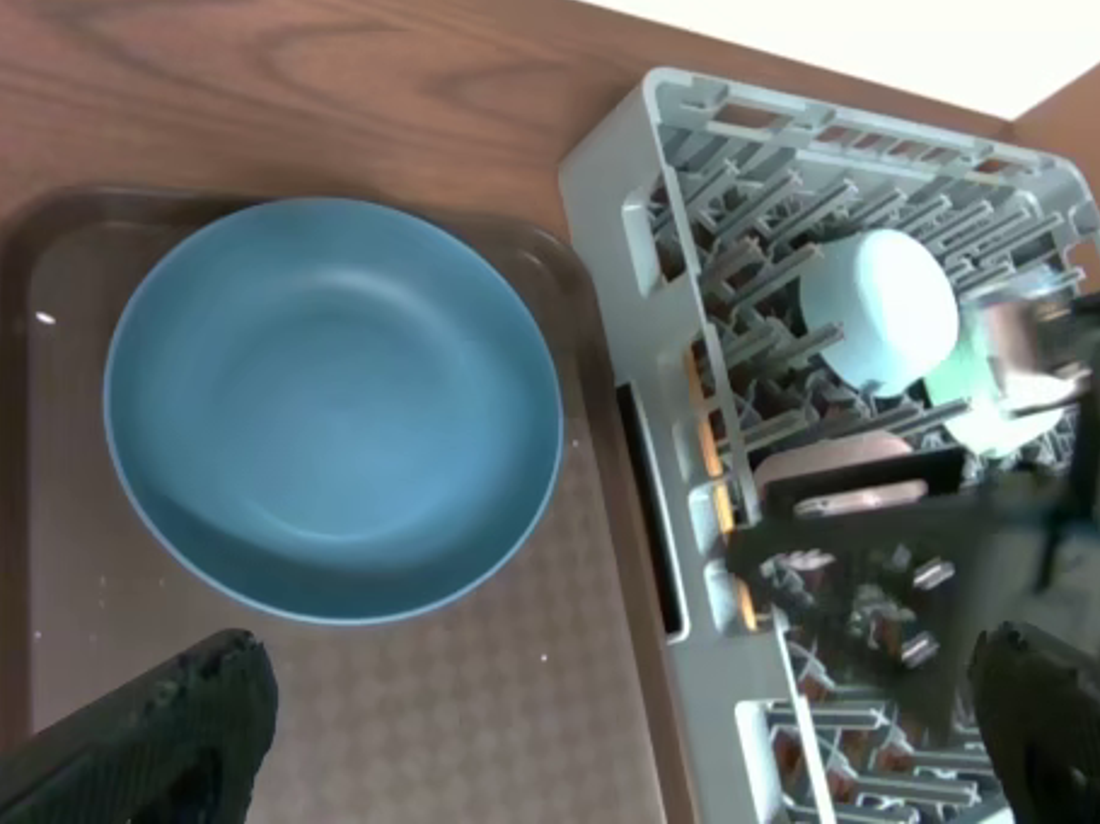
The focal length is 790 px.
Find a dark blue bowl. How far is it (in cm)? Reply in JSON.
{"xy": [330, 399], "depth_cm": 39.6}
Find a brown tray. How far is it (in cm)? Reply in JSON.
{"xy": [484, 711], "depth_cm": 38.9}
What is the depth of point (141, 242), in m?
0.380
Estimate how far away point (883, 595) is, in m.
0.219
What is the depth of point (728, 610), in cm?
40.5
